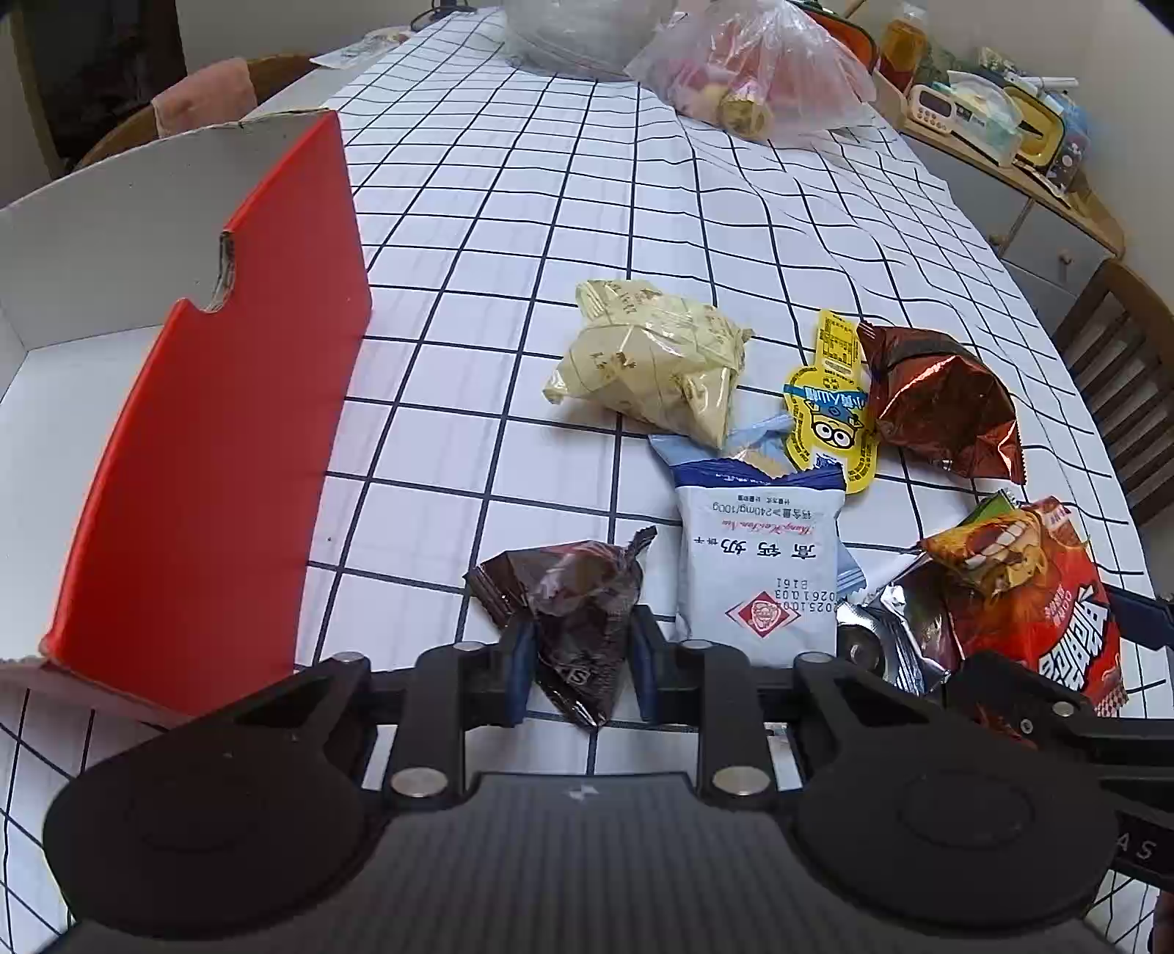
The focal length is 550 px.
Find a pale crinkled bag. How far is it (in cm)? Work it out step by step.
Location: (662, 359)
Edges: (577, 336), (736, 380)
Apparent size = √((736 - 577)² + (380 - 336)²) = 165 px
True size ≈ 6.1 cm
Depth = focal length × true size / apparent size = 550 × 6.1 / 165 = 20.3 cm
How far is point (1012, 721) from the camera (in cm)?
11.3
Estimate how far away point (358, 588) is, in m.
0.177
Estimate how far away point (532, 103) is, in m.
0.422
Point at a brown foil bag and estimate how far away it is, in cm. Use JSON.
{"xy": [935, 402], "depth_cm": 20.2}
